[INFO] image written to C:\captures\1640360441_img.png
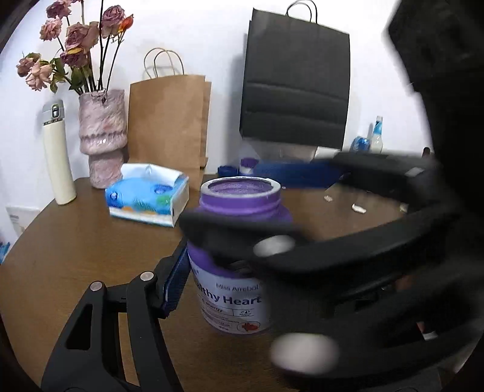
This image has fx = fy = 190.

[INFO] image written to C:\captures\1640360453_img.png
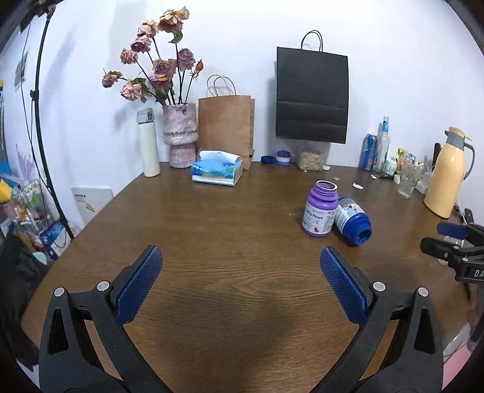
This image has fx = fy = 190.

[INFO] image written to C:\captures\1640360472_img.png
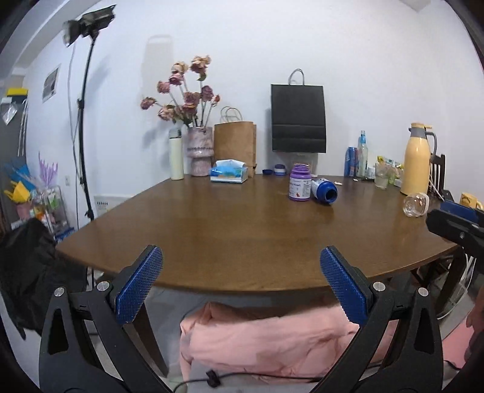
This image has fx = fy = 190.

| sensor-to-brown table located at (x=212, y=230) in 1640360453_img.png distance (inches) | 14.1 |
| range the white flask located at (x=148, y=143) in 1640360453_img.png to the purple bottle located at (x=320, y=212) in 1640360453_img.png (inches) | 21.3 |
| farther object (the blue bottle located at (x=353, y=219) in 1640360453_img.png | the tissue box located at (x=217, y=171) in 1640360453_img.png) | tissue box |
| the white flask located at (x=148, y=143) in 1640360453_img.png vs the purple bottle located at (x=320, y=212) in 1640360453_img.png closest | purple bottle |
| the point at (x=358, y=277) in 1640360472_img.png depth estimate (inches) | 2.7 |
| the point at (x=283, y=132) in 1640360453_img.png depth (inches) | 23.0 |
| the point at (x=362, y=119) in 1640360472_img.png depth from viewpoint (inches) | 32.8 |
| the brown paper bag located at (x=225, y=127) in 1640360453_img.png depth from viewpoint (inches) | 24.6 |
